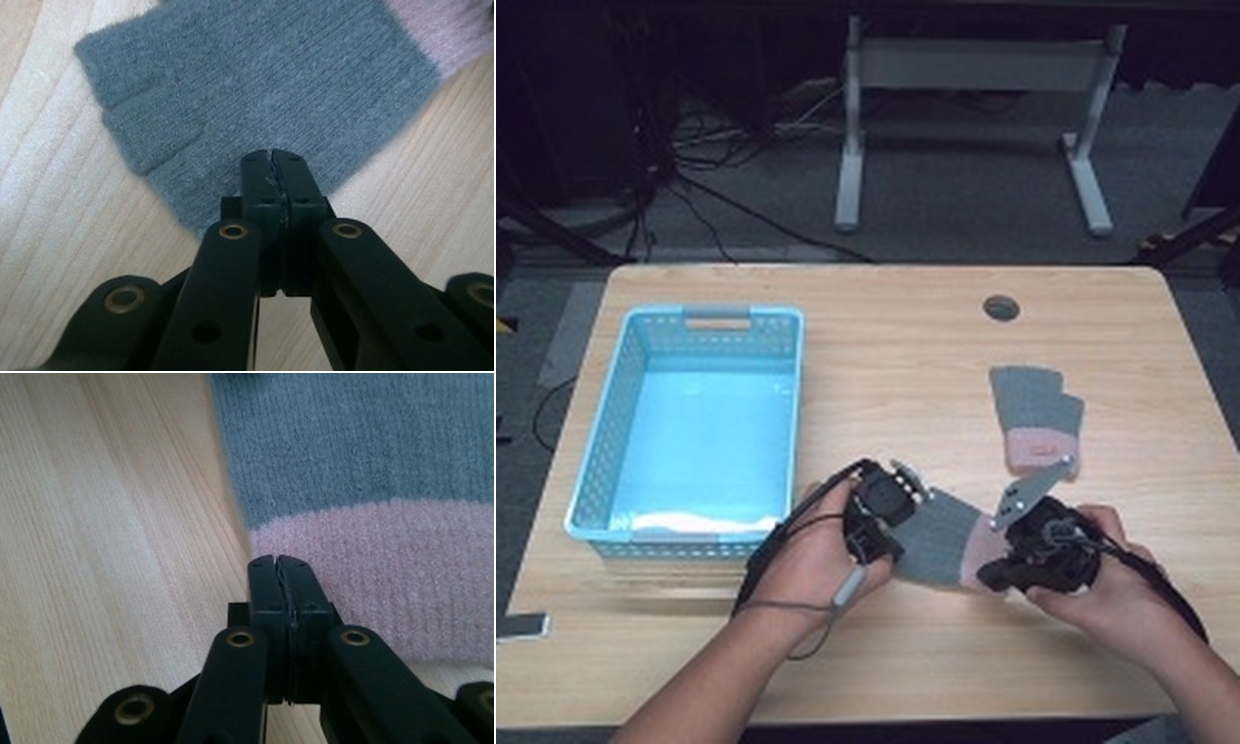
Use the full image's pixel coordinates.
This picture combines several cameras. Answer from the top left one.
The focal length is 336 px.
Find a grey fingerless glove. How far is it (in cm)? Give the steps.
Position in the image: (267, 86)
Endpoints: (116, 141), (486, 15)
Apparent size = sqrt((486 - 116)^2 + (141 - 15)^2) = 391 px
Physical size: about 14.4 cm
Depth = focal length * physical size / apparent size = 336 * 14.4 / 391 = 12.4 cm
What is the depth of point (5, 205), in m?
0.111
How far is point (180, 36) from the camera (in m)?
0.113
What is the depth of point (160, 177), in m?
0.114
